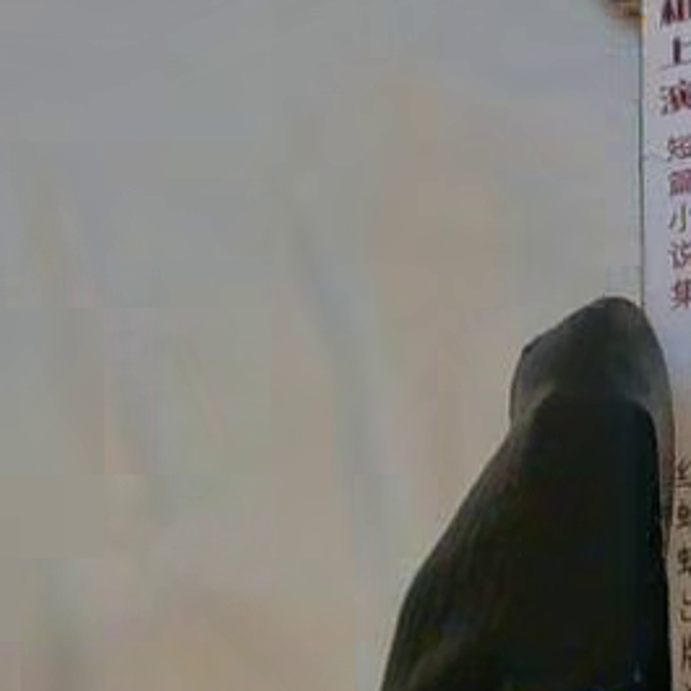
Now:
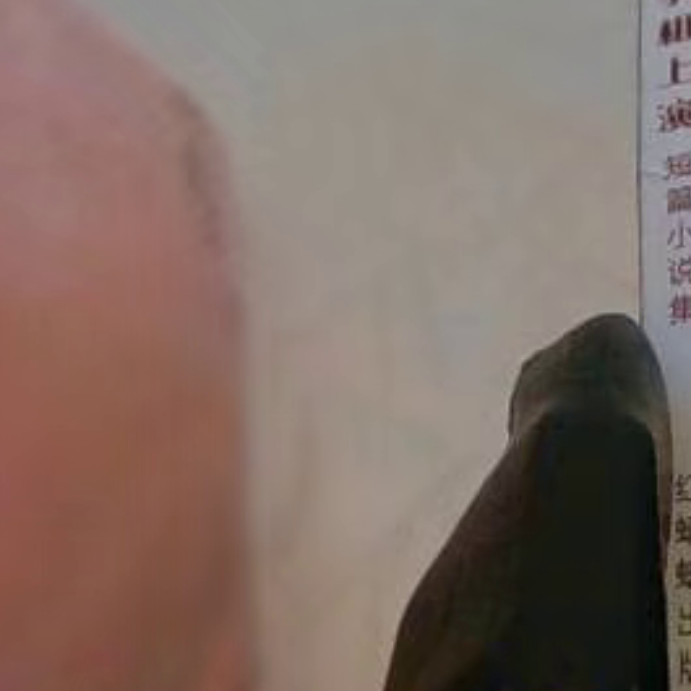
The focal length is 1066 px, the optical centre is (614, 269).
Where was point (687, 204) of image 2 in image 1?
moved
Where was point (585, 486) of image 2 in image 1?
on the gripper
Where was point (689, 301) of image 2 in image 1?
moved
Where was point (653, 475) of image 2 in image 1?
on the gripper
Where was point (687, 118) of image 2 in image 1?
moved
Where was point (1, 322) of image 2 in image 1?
out of view
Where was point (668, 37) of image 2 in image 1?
moved
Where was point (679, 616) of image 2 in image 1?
moved
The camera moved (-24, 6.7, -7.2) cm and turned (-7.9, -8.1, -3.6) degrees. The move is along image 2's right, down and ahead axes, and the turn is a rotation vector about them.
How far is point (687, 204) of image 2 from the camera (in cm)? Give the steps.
Same point in image 1: it moved, so can't triangulate
Depth ≈ 10.1 cm
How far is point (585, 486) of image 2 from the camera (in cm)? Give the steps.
Same point in image 1: it moves with the camera, so can't triangulate
Depth ≈ 7.0 cm
